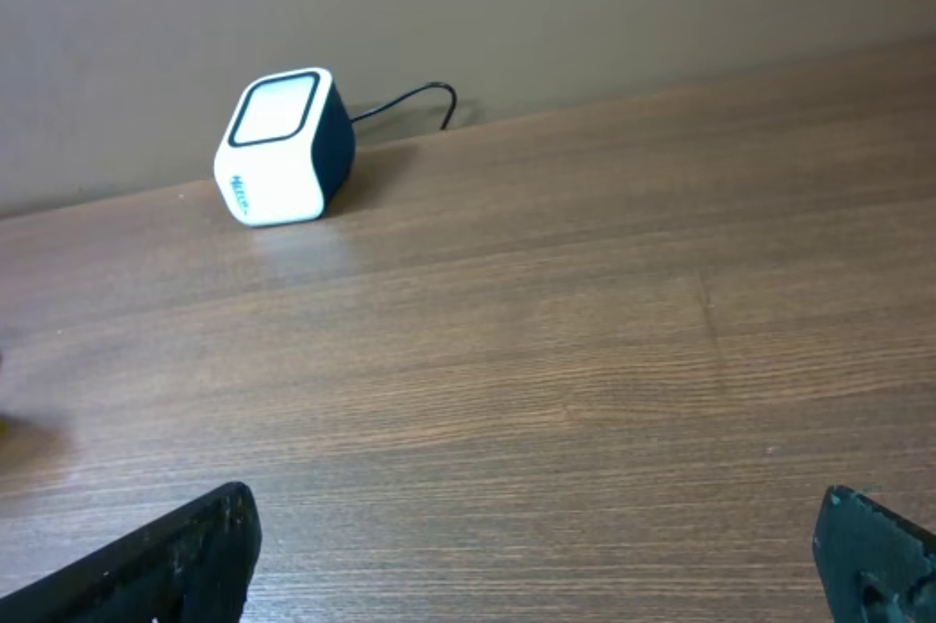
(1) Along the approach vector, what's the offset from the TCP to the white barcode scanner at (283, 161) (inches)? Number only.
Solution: 15.1
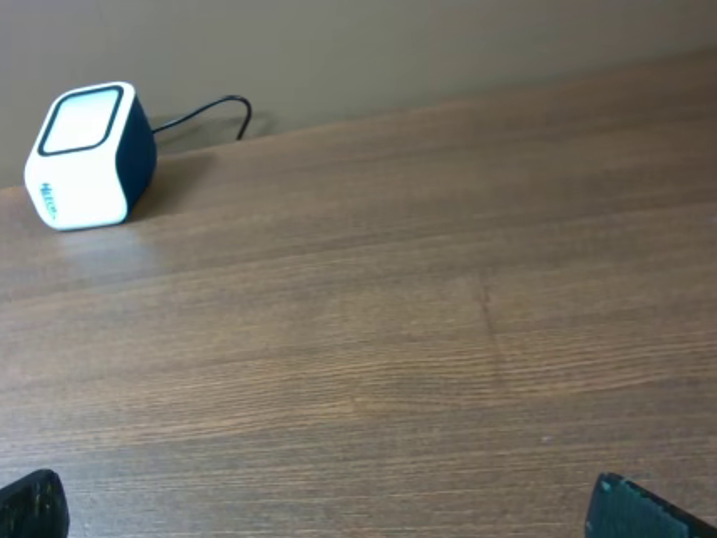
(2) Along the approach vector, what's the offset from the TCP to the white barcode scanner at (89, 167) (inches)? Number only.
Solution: 15.1
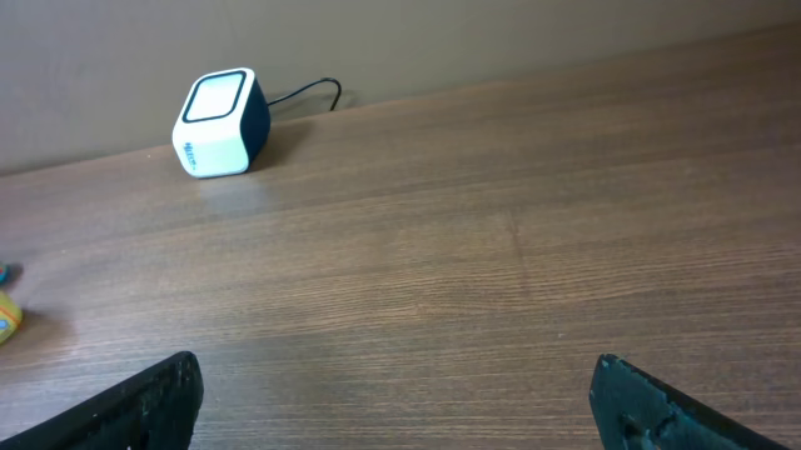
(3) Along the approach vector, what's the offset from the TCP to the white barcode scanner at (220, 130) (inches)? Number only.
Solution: 15.1
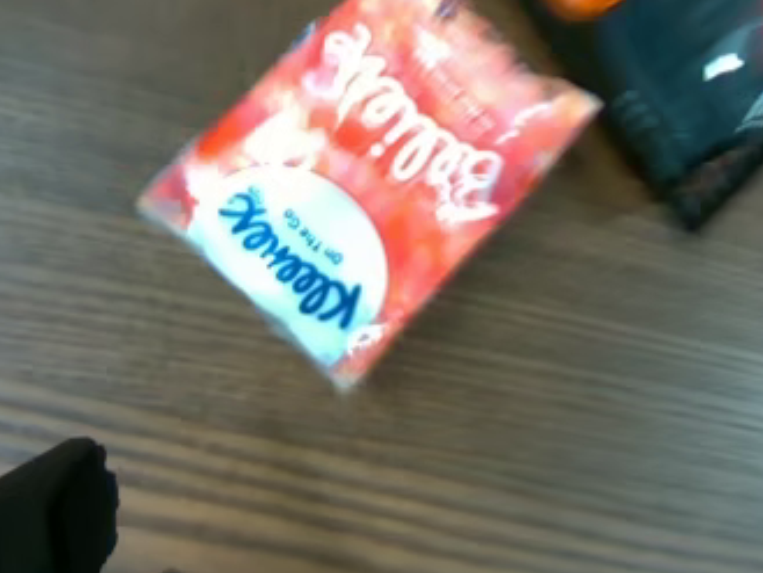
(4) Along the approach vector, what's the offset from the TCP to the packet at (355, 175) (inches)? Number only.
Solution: 2.0
